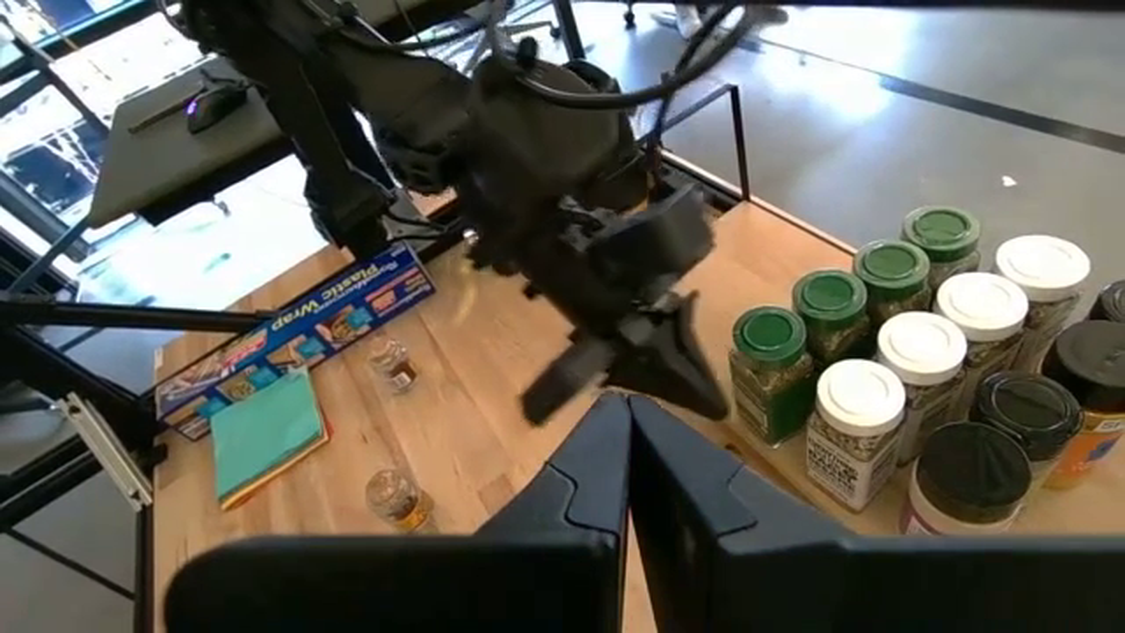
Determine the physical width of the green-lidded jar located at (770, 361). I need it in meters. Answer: 0.054
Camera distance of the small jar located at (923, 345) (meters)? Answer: 0.324
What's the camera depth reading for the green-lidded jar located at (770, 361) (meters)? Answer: 0.350
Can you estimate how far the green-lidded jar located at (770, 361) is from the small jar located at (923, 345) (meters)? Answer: 0.084
